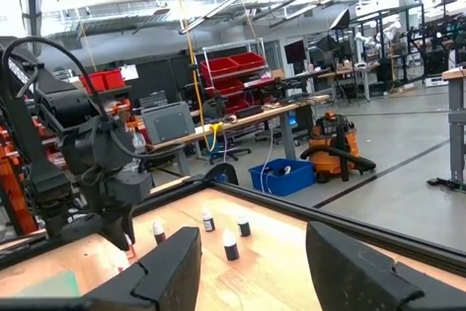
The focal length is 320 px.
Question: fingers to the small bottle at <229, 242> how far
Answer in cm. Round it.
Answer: 37 centimeters.

